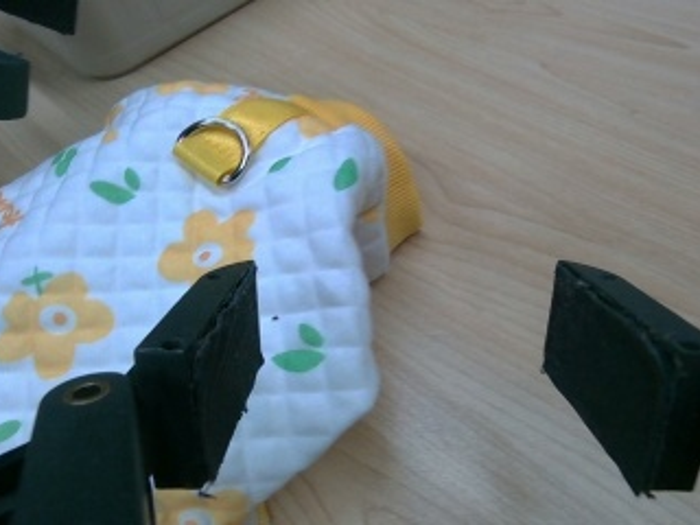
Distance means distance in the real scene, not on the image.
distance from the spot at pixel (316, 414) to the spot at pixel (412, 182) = 10 centimeters.
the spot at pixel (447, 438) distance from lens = 15 centimeters.
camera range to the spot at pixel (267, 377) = 12 centimeters.
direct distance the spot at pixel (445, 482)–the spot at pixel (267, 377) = 7 centimeters.
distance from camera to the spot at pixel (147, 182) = 15 centimeters.
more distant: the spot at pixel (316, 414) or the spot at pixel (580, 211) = The spot at pixel (580, 211).
